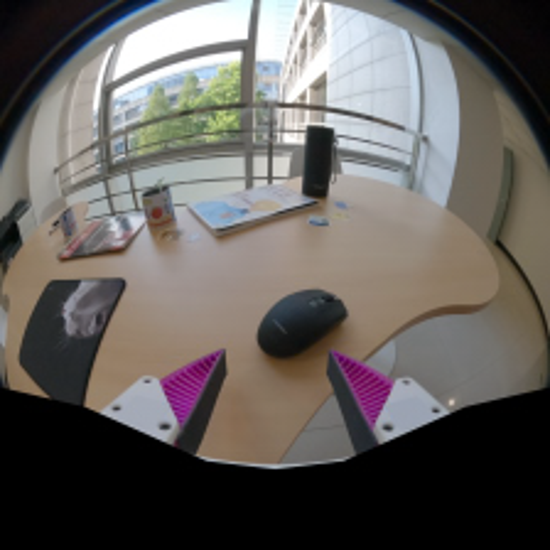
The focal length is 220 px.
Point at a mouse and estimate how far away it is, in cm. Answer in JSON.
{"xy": [295, 322], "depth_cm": 20.6}
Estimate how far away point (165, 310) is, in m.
0.254
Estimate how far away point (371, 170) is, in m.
1.723
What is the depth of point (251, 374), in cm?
19.7
